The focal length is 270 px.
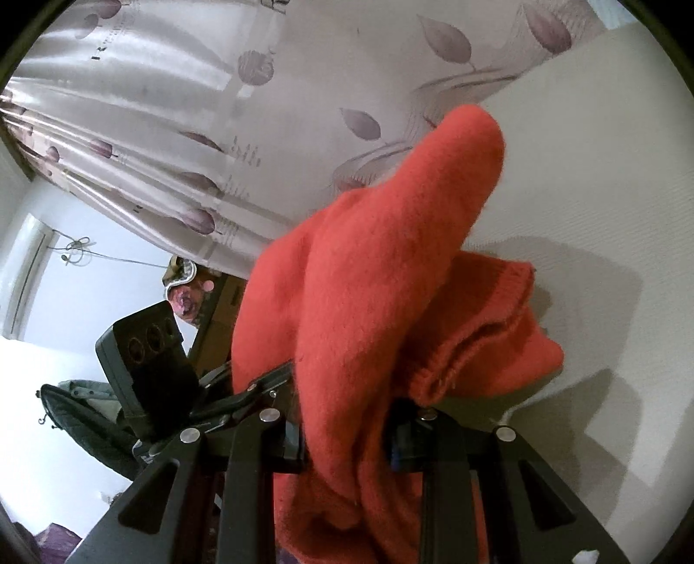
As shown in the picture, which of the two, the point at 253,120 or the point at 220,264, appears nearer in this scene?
the point at 253,120

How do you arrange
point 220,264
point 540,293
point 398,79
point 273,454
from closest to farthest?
point 273,454
point 540,293
point 398,79
point 220,264

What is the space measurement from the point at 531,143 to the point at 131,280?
1.88m

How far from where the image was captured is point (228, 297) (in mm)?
1117

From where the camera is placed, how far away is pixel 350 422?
76 millimetres

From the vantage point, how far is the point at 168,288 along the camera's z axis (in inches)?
43.49

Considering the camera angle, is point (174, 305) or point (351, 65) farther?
point (174, 305)

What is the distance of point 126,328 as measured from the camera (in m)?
0.13

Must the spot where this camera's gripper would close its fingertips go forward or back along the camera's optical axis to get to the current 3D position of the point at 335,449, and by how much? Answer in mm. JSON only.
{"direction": "back", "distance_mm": 55}

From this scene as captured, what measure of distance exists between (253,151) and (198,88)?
195 millimetres

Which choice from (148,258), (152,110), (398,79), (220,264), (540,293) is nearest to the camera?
(540,293)

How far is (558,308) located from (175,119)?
68.7 centimetres

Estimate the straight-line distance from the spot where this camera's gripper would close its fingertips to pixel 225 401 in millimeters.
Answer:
80

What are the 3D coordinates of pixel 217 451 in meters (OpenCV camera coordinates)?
(-0.042, 0.051, 0.068)

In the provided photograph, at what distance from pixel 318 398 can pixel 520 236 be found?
0.18 meters

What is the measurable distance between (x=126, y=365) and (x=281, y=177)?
1.791ft

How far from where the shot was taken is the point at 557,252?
0.430 ft

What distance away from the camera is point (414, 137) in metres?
0.40

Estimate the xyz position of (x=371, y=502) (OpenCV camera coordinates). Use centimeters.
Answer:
(0.9, 7.7, 7.7)

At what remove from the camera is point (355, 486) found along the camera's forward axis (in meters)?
0.08

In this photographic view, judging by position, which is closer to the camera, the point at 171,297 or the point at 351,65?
the point at 351,65

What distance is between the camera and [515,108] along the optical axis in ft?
0.68

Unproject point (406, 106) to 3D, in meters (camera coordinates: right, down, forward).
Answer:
(0.095, -0.295, 0.336)

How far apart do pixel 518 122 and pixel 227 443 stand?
0.35 metres

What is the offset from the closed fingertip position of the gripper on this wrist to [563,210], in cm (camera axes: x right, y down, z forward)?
(15.1, -9.5, 0.4)

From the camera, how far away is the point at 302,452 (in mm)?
74

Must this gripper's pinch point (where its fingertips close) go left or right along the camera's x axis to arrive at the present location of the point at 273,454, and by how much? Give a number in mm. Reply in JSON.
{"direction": "left", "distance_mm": 24}
